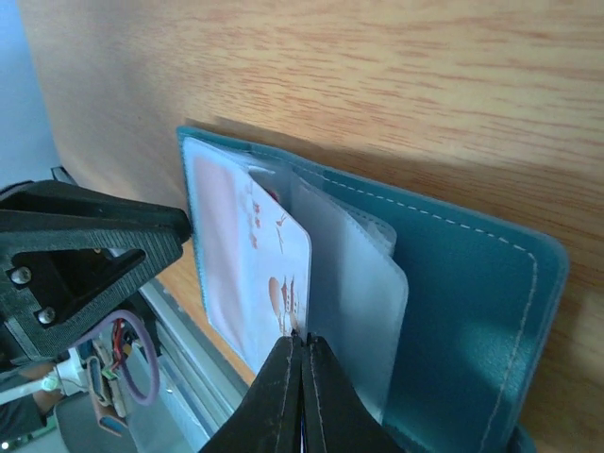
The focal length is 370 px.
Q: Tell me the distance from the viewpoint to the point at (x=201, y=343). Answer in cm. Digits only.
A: 27.3
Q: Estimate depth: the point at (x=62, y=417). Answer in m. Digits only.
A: 0.860
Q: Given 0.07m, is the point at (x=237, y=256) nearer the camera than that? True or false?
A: False
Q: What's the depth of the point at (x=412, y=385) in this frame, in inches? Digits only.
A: 3.8
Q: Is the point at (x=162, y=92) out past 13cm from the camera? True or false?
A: True
